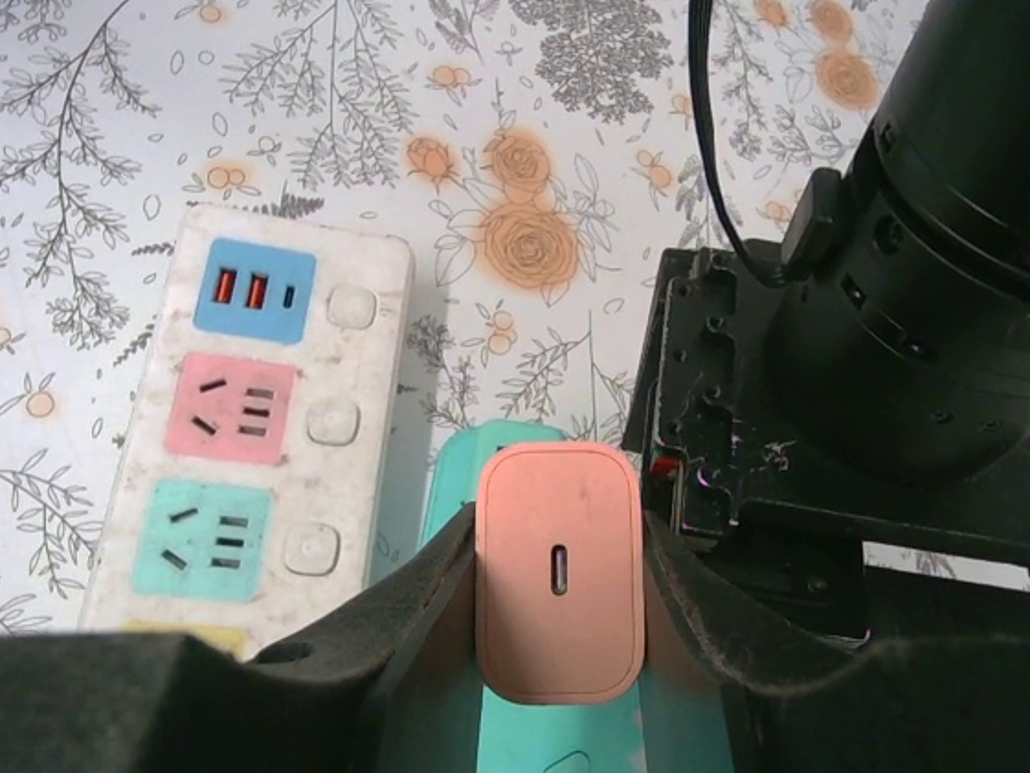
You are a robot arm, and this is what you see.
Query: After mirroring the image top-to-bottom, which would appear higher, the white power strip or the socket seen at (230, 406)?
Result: the white power strip
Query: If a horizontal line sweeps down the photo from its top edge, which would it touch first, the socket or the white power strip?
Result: the socket
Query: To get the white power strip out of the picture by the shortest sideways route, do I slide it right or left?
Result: left
